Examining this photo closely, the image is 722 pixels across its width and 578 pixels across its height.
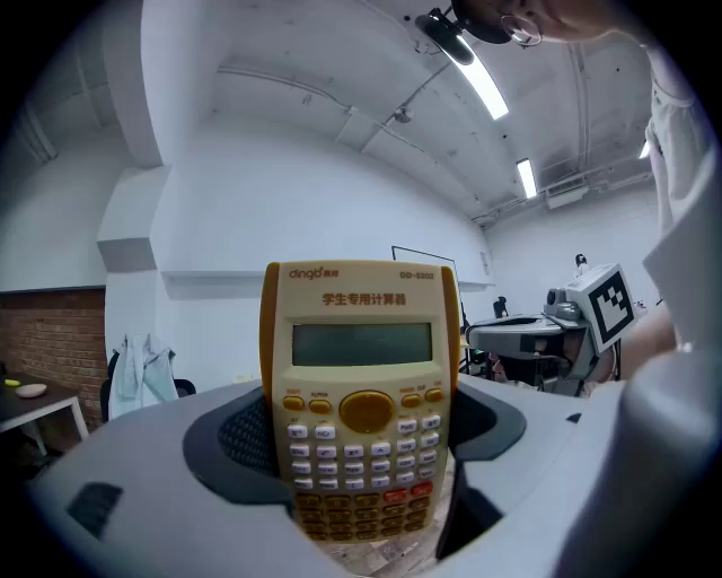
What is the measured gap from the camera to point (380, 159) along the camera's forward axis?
2.072 meters

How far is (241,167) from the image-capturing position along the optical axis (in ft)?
3.385

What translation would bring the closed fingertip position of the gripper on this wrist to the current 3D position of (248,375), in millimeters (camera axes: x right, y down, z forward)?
(-788, 547, 862)

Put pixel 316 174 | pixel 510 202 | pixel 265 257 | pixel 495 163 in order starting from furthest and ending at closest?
pixel 510 202, pixel 495 163, pixel 316 174, pixel 265 257

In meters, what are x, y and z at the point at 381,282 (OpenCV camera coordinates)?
(0.008, -0.002, 0.071)

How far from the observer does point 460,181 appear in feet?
8.387

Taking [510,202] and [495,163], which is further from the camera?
[510,202]

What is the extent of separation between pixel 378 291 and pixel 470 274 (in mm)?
3513

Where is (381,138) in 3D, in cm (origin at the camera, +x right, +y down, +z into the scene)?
(25.1, -189.9, 173.2)

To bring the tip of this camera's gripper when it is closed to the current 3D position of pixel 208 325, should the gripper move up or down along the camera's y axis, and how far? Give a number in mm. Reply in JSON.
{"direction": "down", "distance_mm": 196}

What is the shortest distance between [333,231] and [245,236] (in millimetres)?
697

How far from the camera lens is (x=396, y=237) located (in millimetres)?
1866

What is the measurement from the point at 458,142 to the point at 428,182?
2.697ft

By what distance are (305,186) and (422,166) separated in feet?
6.401

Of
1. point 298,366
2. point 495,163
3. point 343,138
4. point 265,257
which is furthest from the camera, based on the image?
point 495,163

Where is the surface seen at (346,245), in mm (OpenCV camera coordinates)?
(-132, -376, 1458)

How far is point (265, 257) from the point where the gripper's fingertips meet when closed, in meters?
1.185

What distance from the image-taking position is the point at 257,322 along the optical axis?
3.580 ft

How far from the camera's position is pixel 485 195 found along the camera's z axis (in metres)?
3.009

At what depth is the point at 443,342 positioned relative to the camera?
65 millimetres

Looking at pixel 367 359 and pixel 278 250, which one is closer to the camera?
pixel 367 359

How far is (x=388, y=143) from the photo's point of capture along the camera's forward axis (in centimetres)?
181.8

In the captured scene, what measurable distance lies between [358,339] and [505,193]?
15.847ft

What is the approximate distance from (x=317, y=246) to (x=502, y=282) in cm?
454.7

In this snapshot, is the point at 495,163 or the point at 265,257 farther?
the point at 495,163

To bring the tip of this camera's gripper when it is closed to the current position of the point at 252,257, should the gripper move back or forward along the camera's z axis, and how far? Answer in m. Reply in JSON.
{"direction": "forward", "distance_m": 0.898}

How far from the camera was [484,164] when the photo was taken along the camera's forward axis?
87.01 inches
